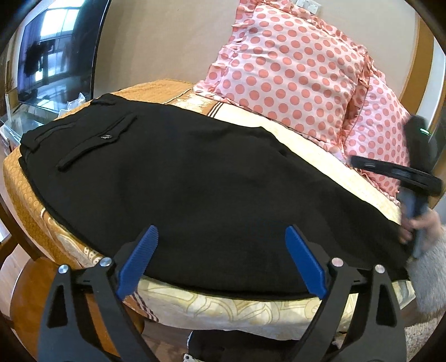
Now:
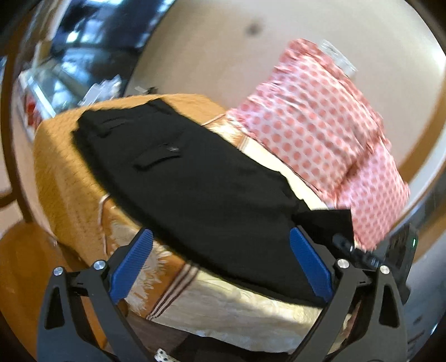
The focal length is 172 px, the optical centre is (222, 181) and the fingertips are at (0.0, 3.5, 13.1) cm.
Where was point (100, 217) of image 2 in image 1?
[49, 231]
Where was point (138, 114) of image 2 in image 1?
[78, 116]
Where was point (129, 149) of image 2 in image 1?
[56, 153]
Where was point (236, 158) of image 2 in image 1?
[197, 123]
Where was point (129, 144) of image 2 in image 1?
[57, 148]
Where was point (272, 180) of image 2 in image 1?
[253, 138]
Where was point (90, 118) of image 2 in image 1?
[25, 139]
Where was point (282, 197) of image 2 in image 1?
[275, 156]
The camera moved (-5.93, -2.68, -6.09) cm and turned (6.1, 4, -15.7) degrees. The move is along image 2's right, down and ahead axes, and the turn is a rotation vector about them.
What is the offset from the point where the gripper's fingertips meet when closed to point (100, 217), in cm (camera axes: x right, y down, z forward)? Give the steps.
Match in image 1: (49, 231)
Lens distortion: too large to triangulate
Estimated depth: about 14.1 cm
Right of the camera: about -12.6 cm
Down from the camera: about 3.7 cm
Offset = (right, down, depth) - fingertips = (-12.6, 3.7, 14.1) - (0.0, 3.5, 13.1) = (-12.6, 0.2, 1.0) cm
Between the fingers? no
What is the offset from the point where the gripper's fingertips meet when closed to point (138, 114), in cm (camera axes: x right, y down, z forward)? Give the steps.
Match in image 1: (78, 116)
Lens distortion: too large to triangulate
Estimated depth: about 22.3 cm
Right of the camera: about -12.8 cm
Down from the camera: about -10.2 cm
Offset = (right, down, depth) - fingertips = (-12.8, -10.2, 22.3) - (0.0, 3.5, 13.1) = (-12.8, -13.7, 9.2) cm
Between the fingers? no
